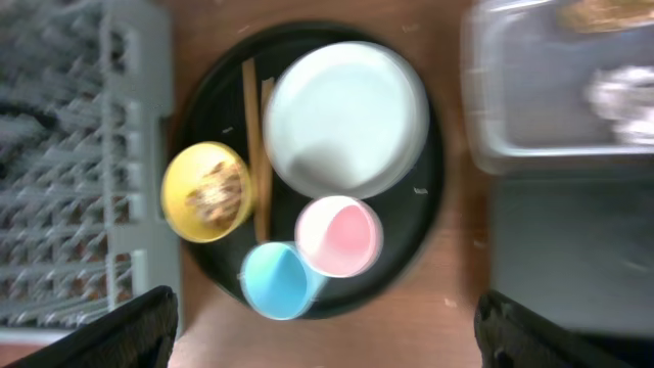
Question: The pink cup at 339,234 is on the left or the right of the end effector? Use a full sentence.
Answer: To line up with the pink cup at 339,234, the gripper must shift right.

Question: Compute the distance along the gripper's forward axis from the finger tips to the small yellow bowl at 198,158. Report lengths in centimeters. Use a full sentence.
Answer: Along the tool axis, the small yellow bowl at 198,158 sits beyond the tool tip by 33.2 cm.

Question: In the direction the gripper is pointing, how far off is the large round black tray at 405,205 in centimeters? Use a full sentence.
Answer: In the gripper's forward direction, the gap from the tips to the large round black tray at 405,205 measures 26.2 cm.

Question: Is the small yellow bowl at 198,158 further left than the gripper is? Reply YES or NO.
Answer: YES.

Question: Which way is the large round black tray at 405,205, left or right of the gripper jaws? Use a full sentence.
Answer: For alignment with the large round black tray at 405,205, the direction of travel is right.

Question: Advance the TCP 40 cm along its approach direction: would it remain short of the pink cup at 339,234? Reply YES or NO.
Answer: NO.

